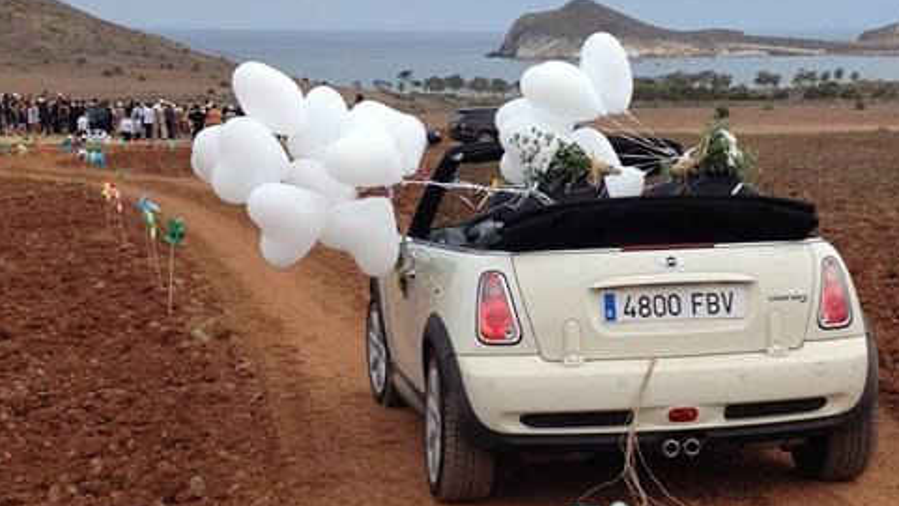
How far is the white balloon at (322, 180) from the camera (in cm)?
747.7
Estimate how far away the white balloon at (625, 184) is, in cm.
755.5
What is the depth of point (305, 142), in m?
7.863
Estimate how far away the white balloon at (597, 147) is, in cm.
782.0
